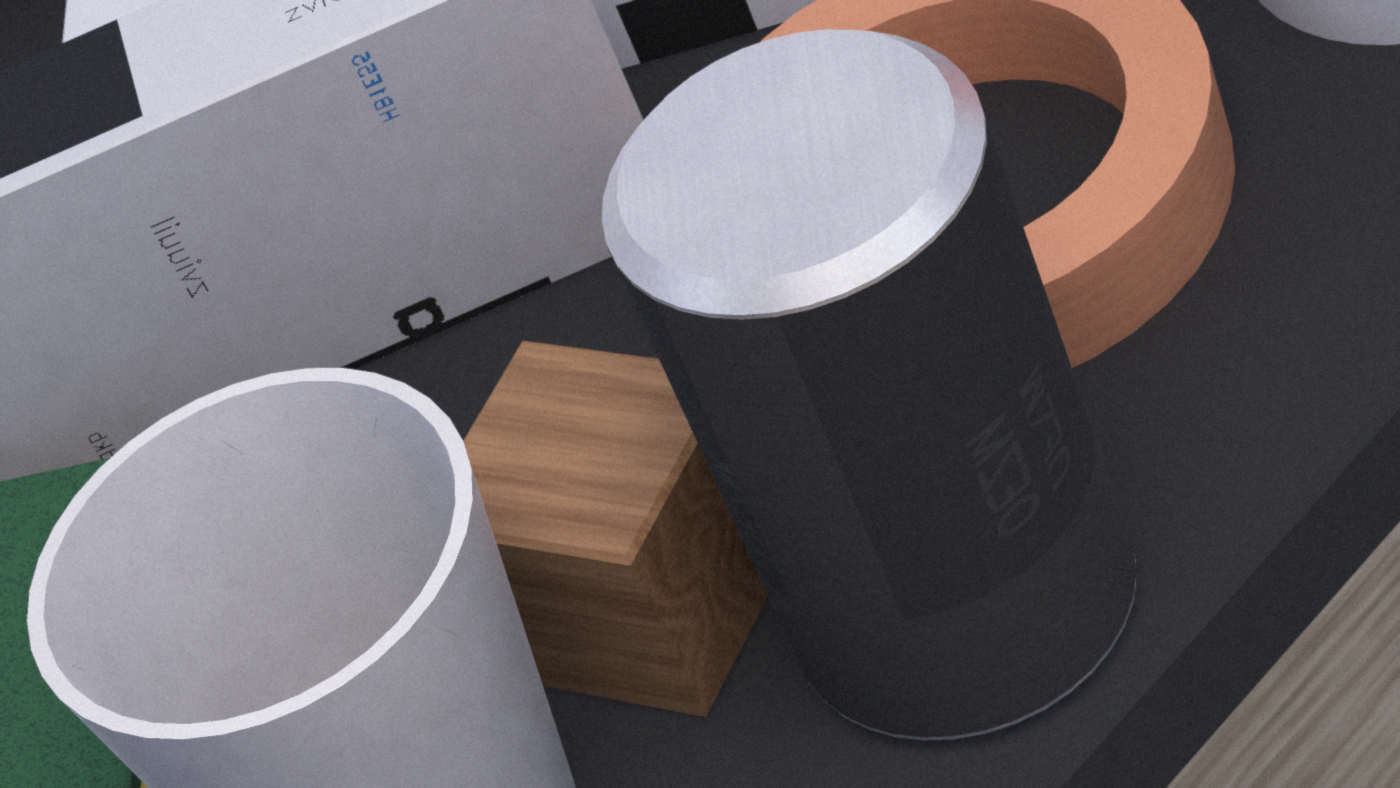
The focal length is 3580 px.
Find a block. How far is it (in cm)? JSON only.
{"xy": [612, 529], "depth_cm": 64.7}
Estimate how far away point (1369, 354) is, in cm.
68.5
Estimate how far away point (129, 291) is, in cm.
74.0
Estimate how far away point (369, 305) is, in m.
0.76
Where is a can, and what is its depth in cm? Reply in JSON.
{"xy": [876, 378], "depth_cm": 58.1}
